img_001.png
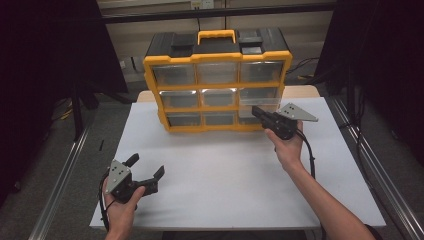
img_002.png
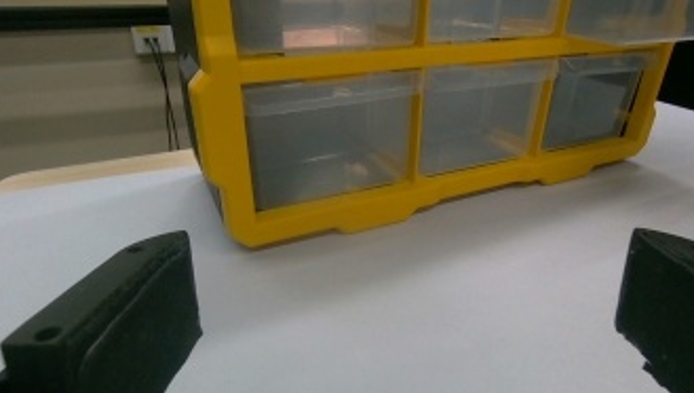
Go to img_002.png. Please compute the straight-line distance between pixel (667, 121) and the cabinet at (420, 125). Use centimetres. 42.3 centimeters
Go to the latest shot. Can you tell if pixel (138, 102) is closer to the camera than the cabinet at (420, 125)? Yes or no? no
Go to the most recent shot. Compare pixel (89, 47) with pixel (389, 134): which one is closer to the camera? pixel (389, 134)
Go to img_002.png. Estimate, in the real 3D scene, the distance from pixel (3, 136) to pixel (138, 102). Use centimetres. 42.0 centimeters
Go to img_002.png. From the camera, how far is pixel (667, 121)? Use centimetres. 56.2 centimeters
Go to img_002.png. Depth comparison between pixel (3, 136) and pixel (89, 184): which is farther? pixel (3, 136)
